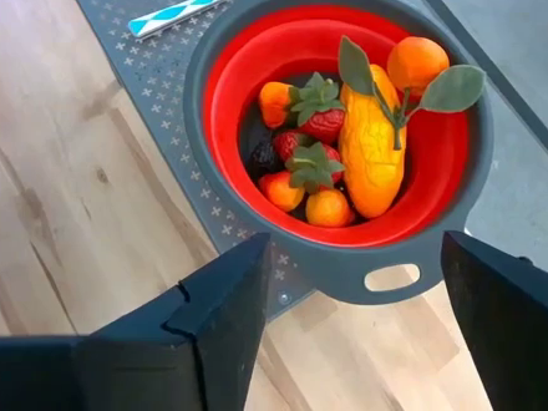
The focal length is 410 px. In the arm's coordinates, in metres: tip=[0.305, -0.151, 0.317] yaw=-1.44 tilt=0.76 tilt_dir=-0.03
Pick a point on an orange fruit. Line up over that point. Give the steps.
Orange fruit: at (417, 57)
Where the gripper would land: (289, 324)
Gap right in the picture ≈ 0.065 m
Gap up in the picture ≈ 0.158 m
Picture right, in the arm's axes = (cos(yaw), sin(yaw)) = (cos(-1.44), sin(-1.44)) = (0.130, -0.991)
Picture up, in the arm's axes = (-sin(yaw), cos(yaw)) = (0.991, 0.130)
Move = gap right * picture right + gap up * picture up = 0.065 * (0.130, -0.991) + 0.158 * (0.991, 0.130) = (0.165, -0.044) m
Target = tip + move = (0.305, -0.151) + (0.165, -0.044) = (0.470, -0.195) m
Length of the move = sqrt(0.165^2 + (-0.044)^2) = 0.171 m
Lined up before moving (within 0.02 m)? 0.171 >= 0.02, so no
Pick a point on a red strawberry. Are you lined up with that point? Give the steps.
Red strawberry: at (289, 138)
Where the gripper would land: (289, 324)
Gap right in the picture ≈ -0.016 m
Gap up in the picture ≈ 0.116 m
Picture right, in the arm's axes = (cos(yaw), sin(yaw)) = (cos(-1.44), sin(-1.44)) = (0.130, -0.991)
Picture up, in the arm's axes = (-sin(yaw), cos(yaw)) = (0.991, 0.130)
Move = gap right * picture right + gap up * picture up = -0.016 * (0.130, -0.991) + 0.116 * (0.991, 0.130) = (0.113, 0.031) m
Target = tip + move = (0.305, -0.151) + (0.113, 0.031) = (0.418, -0.120) m
Length of the move = sqrt(0.113^2 + 0.031^2) = 0.117 m
Lined up (within 0.02 m)? 0.117 >= 0.02, so no
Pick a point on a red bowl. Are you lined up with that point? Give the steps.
Red bowl: at (284, 47)
Where the gripper would land: (289, 324)
Gap right in the picture ≈ -0.023 m
Gap up in the picture ≈ 0.185 m
Picture right, in the arm's axes = (cos(yaw), sin(yaw)) = (cos(-1.44), sin(-1.44)) = (0.130, -0.991)
Picture up, in the arm's axes = (-sin(yaw), cos(yaw)) = (0.991, 0.130)
Move = gap right * picture right + gap up * picture up = -0.023 * (0.130, -0.991) + 0.185 * (0.991, 0.130) = (0.180, 0.047) m
Target = tip + move = (0.305, -0.151) + (0.180, 0.047) = (0.485, -0.104) m
Length of the move = sqrt(0.180^2 + 0.047^2) = 0.186 m
Lined up (within 0.02 m)? 0.186 >= 0.02, so no
